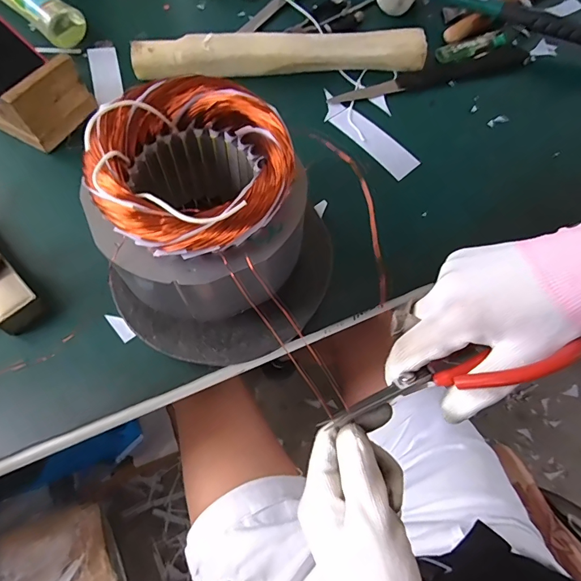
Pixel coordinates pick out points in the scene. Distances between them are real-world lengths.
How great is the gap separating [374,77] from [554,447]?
0.995 m

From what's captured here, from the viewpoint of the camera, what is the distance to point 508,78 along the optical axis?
0.488 metres

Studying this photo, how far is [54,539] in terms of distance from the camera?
64.2 cm

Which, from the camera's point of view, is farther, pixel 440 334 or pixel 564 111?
pixel 564 111

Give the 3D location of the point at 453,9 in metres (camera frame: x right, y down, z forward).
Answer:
(0.207, -0.356, 0.522)

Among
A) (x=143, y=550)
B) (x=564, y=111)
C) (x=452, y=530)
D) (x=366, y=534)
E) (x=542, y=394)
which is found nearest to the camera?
(x=366, y=534)

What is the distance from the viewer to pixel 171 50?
1.519 ft

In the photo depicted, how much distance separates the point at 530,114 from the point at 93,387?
0.523 metres

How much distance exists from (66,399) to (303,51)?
17.01 inches

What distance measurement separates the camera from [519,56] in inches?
19.22

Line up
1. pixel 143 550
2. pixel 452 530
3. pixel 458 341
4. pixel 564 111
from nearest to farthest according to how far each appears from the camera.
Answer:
pixel 458 341 < pixel 452 530 < pixel 564 111 < pixel 143 550

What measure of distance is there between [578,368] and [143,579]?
45.96 inches

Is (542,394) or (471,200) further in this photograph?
(542,394)

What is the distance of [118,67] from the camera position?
49.5 centimetres

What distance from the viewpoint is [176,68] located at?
469 mm

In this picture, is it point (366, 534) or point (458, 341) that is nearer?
point (366, 534)

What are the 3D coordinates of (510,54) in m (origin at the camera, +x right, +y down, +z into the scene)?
(0.264, -0.283, 0.493)

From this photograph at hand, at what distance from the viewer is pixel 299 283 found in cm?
38.9

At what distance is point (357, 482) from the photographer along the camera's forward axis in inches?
8.83

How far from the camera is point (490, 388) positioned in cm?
23.5

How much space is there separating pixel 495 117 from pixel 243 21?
1.103 feet

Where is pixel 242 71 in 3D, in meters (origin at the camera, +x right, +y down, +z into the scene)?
(-0.056, -0.254, 0.477)

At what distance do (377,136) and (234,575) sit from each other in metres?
0.472
